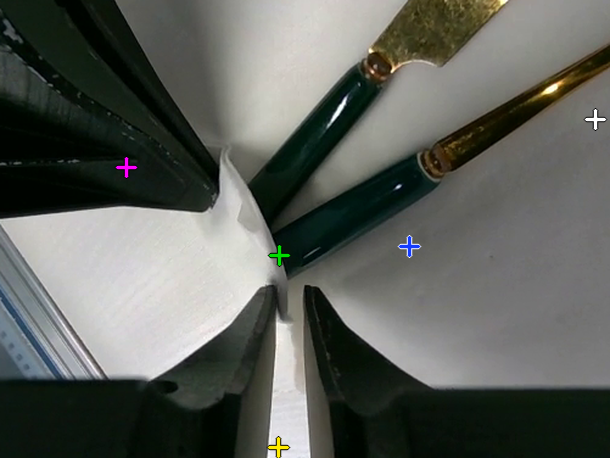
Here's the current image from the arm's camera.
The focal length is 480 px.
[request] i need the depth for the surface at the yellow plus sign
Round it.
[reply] 9 inches.
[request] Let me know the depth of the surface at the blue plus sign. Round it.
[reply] 5 inches.
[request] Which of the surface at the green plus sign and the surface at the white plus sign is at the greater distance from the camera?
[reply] The surface at the green plus sign.
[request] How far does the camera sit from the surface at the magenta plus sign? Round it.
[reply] 5 inches.
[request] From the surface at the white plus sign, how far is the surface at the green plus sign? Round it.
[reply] 4 inches.
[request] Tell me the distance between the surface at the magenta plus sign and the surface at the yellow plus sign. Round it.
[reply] 6 inches.
